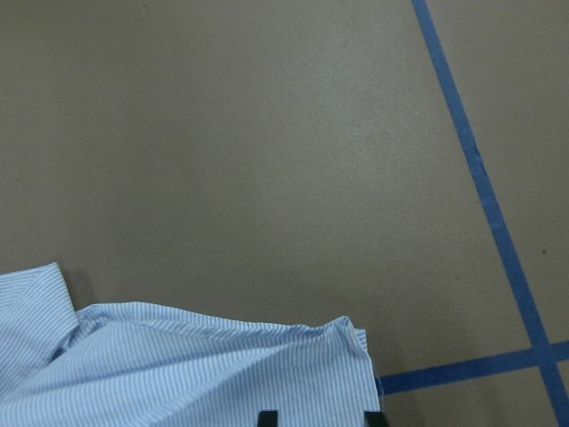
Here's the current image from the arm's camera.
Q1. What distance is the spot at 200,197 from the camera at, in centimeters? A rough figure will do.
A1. I'd say 29 centimeters.

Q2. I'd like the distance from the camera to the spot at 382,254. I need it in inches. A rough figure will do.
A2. Roughly 10 inches.

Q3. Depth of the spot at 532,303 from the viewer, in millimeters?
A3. 241 millimeters, roughly.

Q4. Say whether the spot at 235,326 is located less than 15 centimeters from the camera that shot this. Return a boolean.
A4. False

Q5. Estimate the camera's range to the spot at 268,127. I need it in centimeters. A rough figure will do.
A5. The camera is 30 centimeters from the spot at 268,127.

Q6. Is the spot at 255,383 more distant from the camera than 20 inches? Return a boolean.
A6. False

